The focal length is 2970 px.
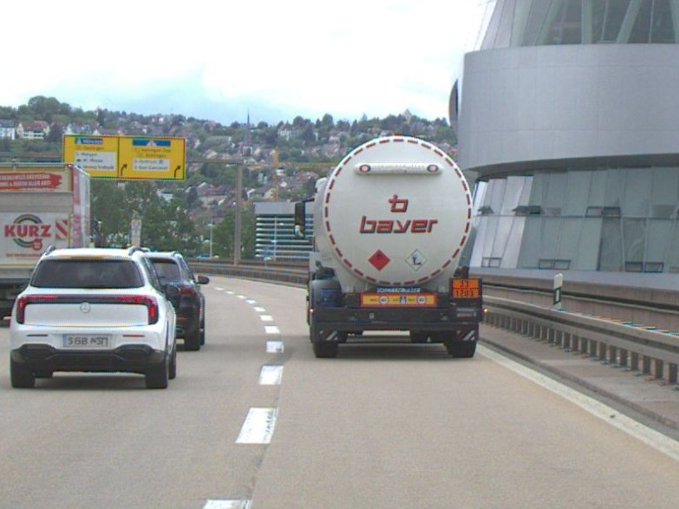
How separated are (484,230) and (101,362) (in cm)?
1152

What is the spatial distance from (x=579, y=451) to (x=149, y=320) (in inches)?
426

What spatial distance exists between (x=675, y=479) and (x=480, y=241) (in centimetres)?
2348

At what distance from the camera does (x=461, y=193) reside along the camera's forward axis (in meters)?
44.2

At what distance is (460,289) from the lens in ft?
145

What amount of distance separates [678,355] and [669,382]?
3.27m

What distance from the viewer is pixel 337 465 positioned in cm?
2196

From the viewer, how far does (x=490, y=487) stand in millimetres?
19788

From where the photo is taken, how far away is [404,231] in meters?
44.2

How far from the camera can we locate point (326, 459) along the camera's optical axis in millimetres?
22518

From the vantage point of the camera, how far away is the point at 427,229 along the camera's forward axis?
4414 centimetres

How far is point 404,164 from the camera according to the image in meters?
44.1

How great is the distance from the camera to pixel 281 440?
24.8 metres

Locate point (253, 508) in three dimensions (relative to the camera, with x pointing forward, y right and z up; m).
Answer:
(18.16, -0.53, -1.54)

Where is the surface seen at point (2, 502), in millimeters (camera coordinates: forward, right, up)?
(18465, -2101, -1540)

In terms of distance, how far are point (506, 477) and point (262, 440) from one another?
451cm

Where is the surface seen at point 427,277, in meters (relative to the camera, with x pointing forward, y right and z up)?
(44.44, 1.32, -0.33)
